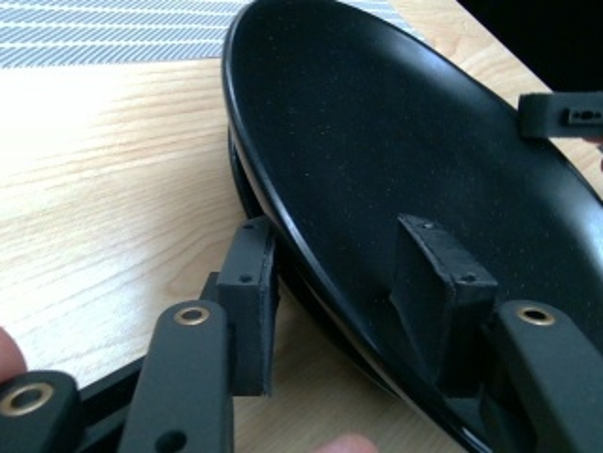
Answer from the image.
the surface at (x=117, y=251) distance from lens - 13.7 cm
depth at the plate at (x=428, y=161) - 20.0 cm
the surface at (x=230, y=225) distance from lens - 16.3 cm
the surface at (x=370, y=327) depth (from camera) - 8.4 cm
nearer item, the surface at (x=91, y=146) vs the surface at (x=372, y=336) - the surface at (x=372, y=336)
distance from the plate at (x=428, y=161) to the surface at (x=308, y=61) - 7.5 cm
